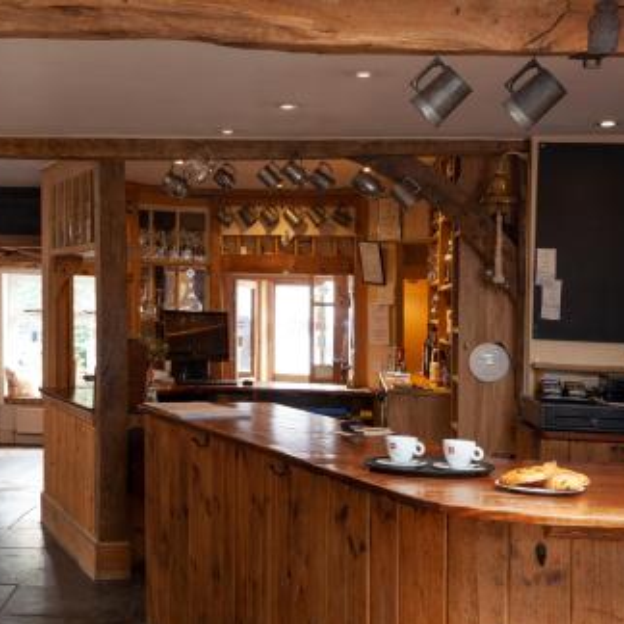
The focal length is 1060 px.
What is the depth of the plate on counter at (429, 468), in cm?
317.6
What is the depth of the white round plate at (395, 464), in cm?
326.2
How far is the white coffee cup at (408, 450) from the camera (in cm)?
327.5
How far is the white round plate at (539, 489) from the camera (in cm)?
287.5
